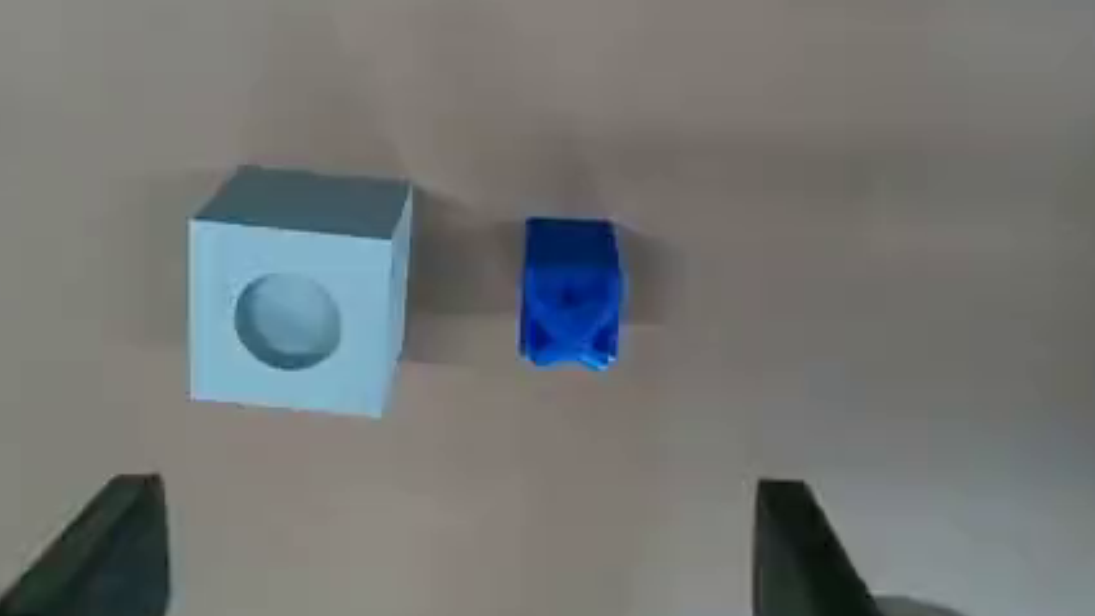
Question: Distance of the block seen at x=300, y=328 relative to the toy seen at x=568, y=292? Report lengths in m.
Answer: That's roughly 0.127 meters.

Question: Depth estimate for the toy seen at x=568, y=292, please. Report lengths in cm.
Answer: About 45.5 centimeters from the camera.

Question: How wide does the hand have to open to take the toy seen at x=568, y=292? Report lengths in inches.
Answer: Best guess: 1.9 inches.

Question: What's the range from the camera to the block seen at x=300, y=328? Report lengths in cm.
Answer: Close to 46.8 centimeters.

